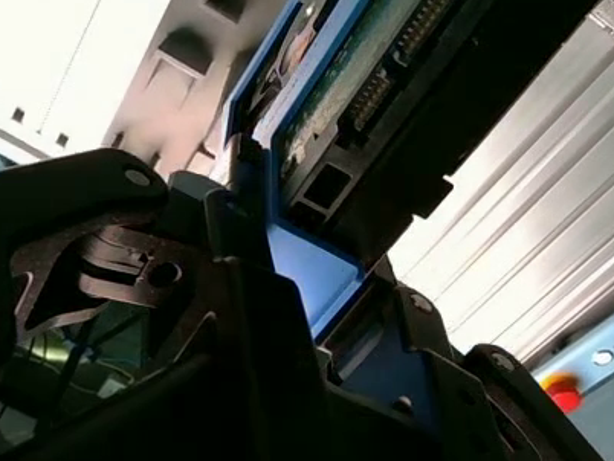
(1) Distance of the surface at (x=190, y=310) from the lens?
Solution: ~102 mm
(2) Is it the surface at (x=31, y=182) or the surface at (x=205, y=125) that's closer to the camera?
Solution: the surface at (x=31, y=182)
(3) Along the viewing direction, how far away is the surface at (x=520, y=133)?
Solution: ~495 mm
